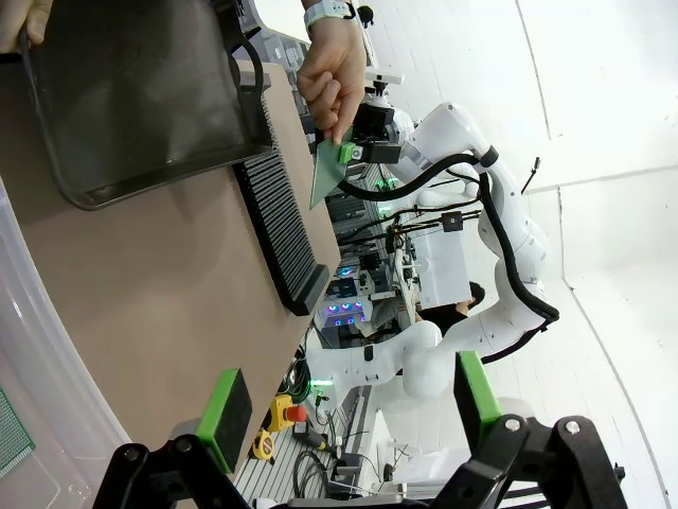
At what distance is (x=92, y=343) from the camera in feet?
1.06

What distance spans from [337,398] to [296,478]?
26.2cm

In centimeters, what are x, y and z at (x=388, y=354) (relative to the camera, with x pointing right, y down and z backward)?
(13.5, 25.6, -101.7)

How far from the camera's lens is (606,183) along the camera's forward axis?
12.701ft

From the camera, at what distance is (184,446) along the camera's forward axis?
9.8cm

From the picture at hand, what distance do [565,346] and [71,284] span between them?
14.653 feet

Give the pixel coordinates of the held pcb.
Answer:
[320, 180]

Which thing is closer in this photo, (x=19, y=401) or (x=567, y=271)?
(x=19, y=401)

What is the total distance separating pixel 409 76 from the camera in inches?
153.75

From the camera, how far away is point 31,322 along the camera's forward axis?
0.669 feet

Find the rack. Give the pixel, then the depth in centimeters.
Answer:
(281,227), 75.6 centimeters

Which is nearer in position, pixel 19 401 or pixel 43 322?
pixel 43 322

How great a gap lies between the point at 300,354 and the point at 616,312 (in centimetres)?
437.3

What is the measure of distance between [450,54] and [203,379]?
4239 millimetres

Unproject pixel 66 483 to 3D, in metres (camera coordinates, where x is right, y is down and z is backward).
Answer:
(-0.248, 0.202, -0.242)

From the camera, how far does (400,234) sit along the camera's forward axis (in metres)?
2.88

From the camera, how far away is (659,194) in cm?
368.7

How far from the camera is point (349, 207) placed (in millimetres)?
2740

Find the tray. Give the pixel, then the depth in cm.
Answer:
(139, 95), 41.6 cm

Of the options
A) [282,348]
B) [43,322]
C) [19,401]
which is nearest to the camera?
[43,322]
